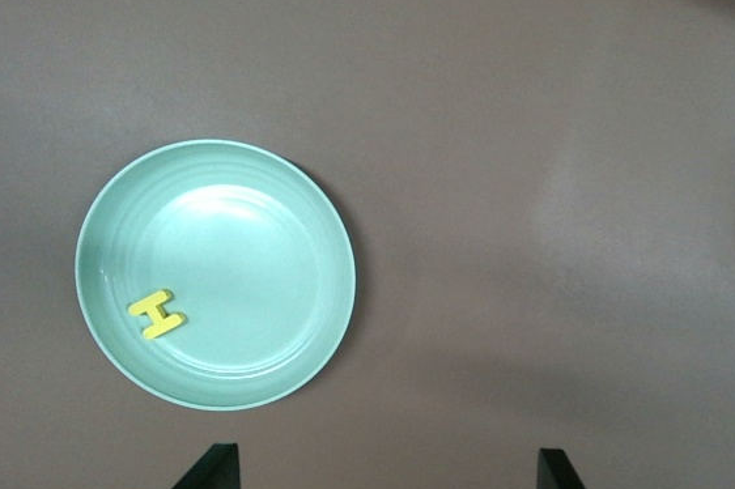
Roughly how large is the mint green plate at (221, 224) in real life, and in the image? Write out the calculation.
Actual span ~ 19.9 cm
Opposite edges: (76, 275), (355, 275)
Span in the image = 355 - 76 = 279 px
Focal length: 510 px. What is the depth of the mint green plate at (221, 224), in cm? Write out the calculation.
Depth = focal length * actual span / span in the image = 510 * 19.9 / 279 = 36.4 cm
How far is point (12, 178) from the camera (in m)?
0.369
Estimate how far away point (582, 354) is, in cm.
42.7
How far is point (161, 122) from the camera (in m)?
0.373
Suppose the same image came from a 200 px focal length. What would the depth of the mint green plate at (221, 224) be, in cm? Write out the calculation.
Depth = focal length * actual span / span in the image = 200 * 19.9 / 279 = 14.3 cm
